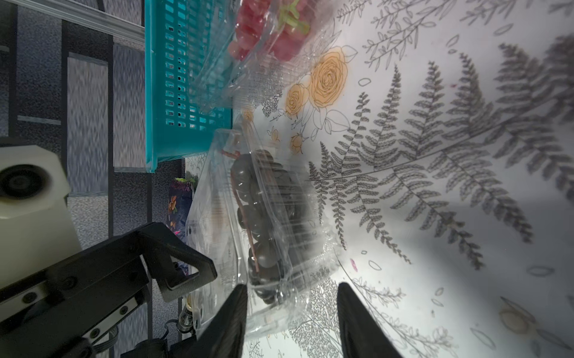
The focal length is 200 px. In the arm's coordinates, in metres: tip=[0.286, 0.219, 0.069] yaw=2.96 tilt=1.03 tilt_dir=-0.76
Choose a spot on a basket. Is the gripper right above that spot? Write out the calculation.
Basket: pixel (180, 129)
Going straight down, the gripper lands at: (366, 266)
Gap right in the image ≈ -0.210 m
Gap up in the image ≈ 0.114 m
Image right, in the arm's axes = (cos(yaw), sin(yaw)) = (cos(2.96), sin(2.96)) = (-0.984, 0.181)
Image up, in the arm's axes = (-sin(yaw), cos(yaw)) = (-0.181, -0.984)
Move = gap right × image right + gap up × image up = -0.210 × (-0.984, 0.181) + 0.114 × (-0.181, -0.984) = (0.186, -0.150) m
Target = tip + move = (0.286, 0.219) + (0.186, -0.150) = (0.472, 0.069) m
Length of the move = √(0.186² + (-0.150)²) = 0.239 m
Lined up (within 0.02 m)? 0.239 ≥ 0.02, so no
